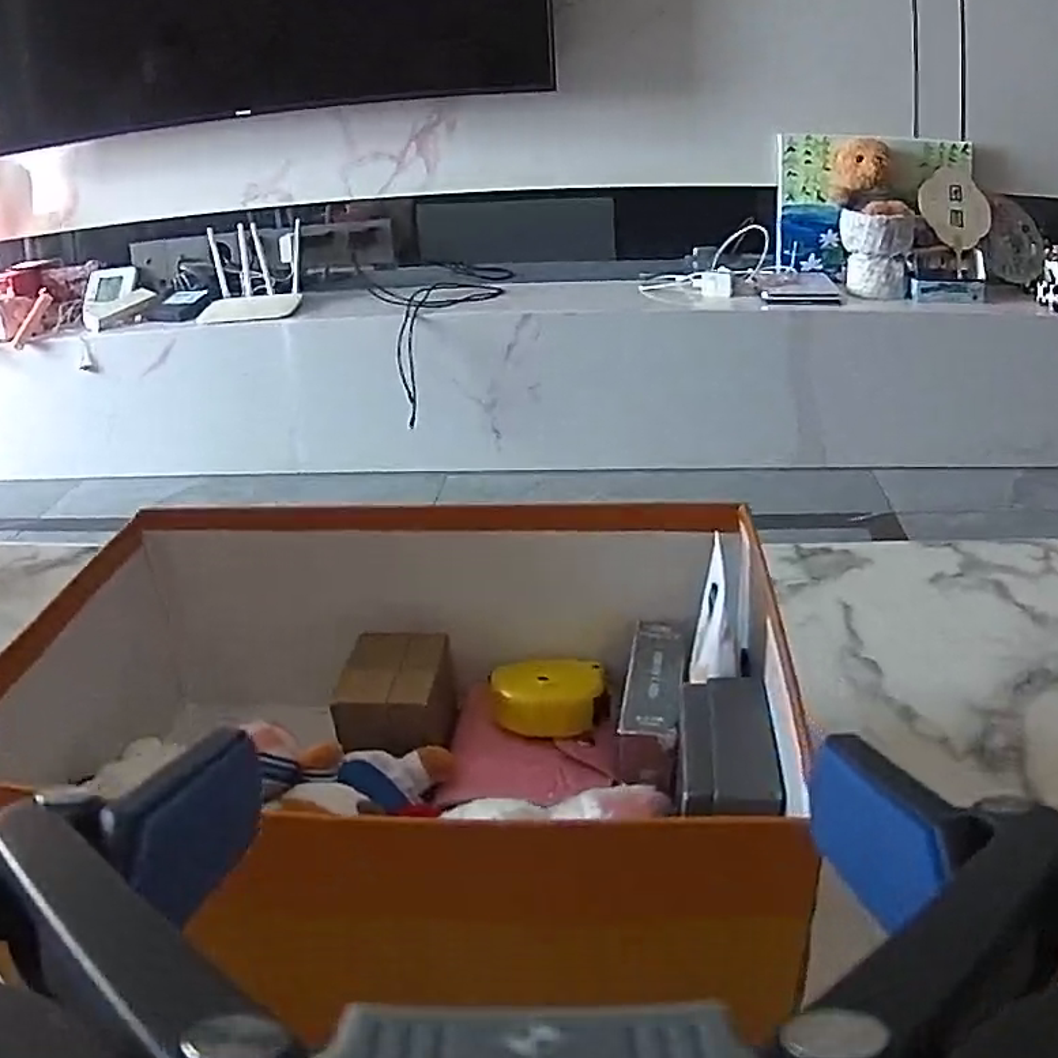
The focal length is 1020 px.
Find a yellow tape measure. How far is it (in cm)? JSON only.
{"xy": [546, 697], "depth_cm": 43.9}
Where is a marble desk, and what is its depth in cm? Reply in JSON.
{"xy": [1034, 650], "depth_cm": 53.1}
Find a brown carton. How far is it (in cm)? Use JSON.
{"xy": [396, 686], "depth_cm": 43.0}
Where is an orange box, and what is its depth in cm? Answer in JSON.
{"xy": [503, 908], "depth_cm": 27.6}
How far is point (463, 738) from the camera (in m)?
0.446
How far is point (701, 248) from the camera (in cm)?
202.6
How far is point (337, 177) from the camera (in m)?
1.970
